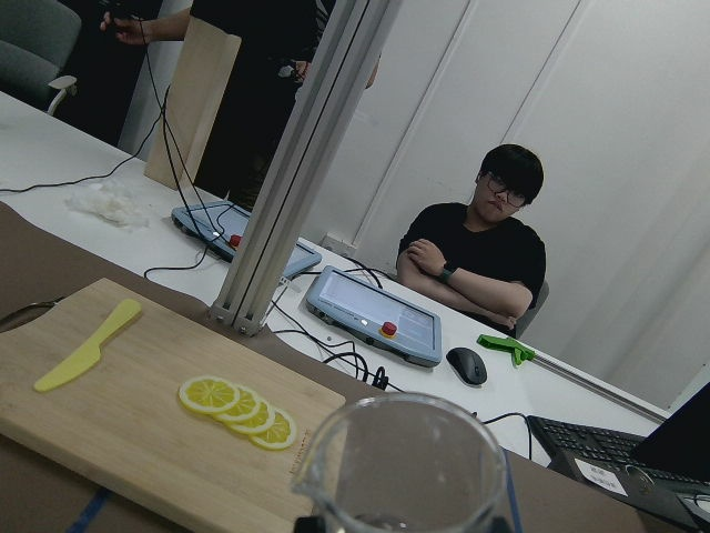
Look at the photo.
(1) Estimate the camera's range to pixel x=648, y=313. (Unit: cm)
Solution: about 229.9 centimeters
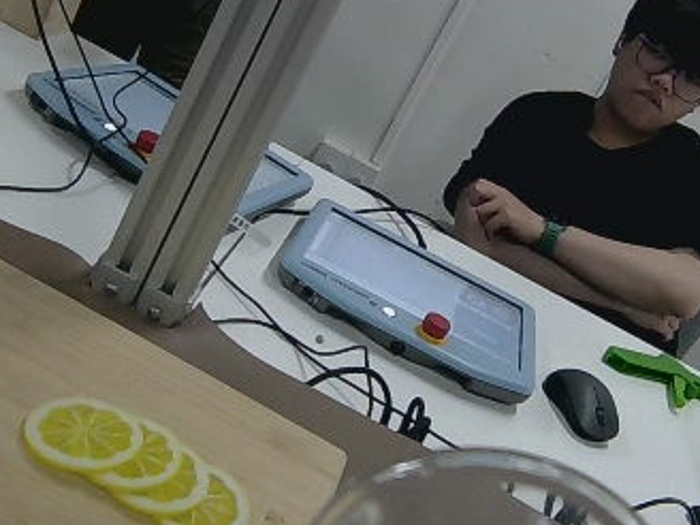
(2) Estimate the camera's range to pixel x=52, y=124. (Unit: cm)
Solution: about 109.3 centimeters
